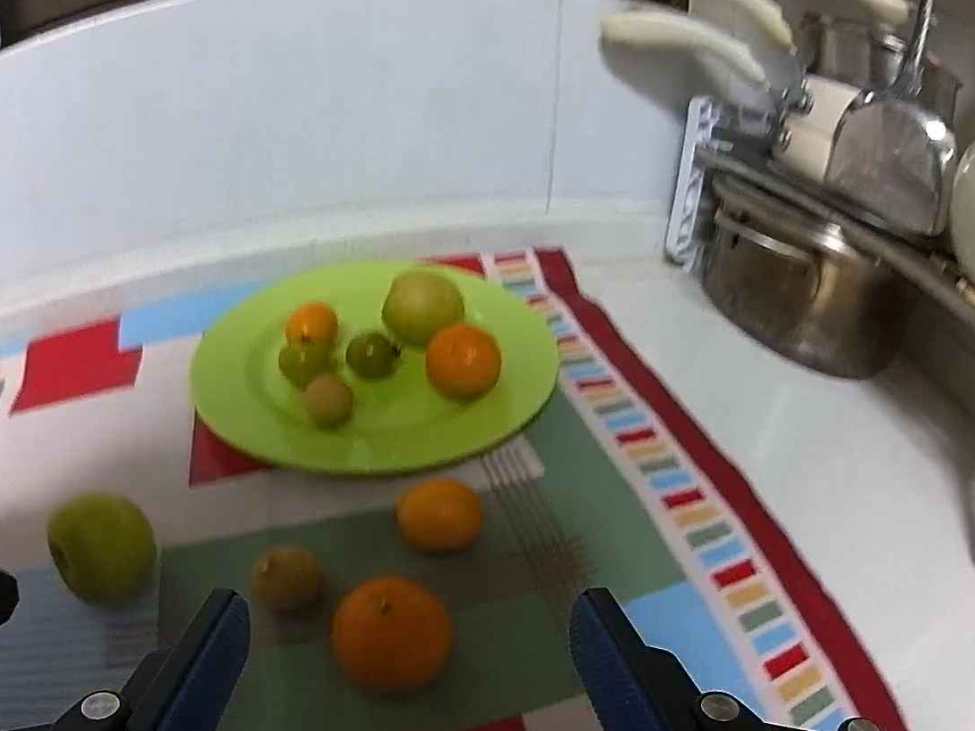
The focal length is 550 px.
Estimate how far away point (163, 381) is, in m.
0.334
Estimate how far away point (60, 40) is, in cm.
24.2
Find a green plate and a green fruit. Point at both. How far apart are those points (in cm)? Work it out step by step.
Green plate: at (403, 424), depth ≈ 28.8 cm
Green fruit: at (101, 537), depth ≈ 19.0 cm
Difference in the image plane ≈ 12.7 cm
Depth difference = 28.8 − 19.0 = 9.8 cm
Distance = √(difference in the image plane² + depth difference²) = √(12.7² + 9.8²) = 16.0 cm
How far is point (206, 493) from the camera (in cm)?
26.1
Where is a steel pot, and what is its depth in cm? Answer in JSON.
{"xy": [785, 275], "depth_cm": 31.5}
